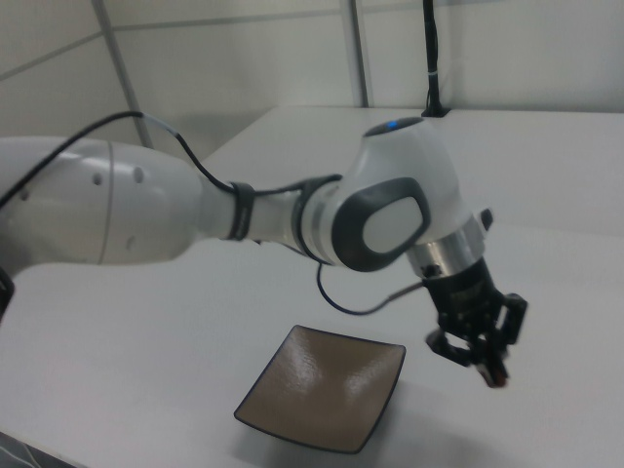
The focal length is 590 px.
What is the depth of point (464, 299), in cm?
67.2
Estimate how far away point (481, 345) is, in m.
0.714
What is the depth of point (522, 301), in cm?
71.2
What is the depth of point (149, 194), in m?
0.483
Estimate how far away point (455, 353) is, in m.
0.717
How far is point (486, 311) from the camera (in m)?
0.705
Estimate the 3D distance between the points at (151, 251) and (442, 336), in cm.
38.1
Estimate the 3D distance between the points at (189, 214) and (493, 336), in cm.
40.7
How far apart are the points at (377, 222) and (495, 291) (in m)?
0.213
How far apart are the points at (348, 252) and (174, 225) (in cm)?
17.8
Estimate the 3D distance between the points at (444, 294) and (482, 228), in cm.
8.9
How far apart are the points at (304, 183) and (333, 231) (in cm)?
12.1
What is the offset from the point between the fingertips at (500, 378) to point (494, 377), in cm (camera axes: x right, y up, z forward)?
-1.2, 0.5, -1.5
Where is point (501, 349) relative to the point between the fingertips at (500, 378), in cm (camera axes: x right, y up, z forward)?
-0.7, 4.2, -2.7
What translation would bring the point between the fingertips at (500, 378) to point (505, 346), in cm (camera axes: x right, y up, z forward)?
-0.2, 4.6, -2.6
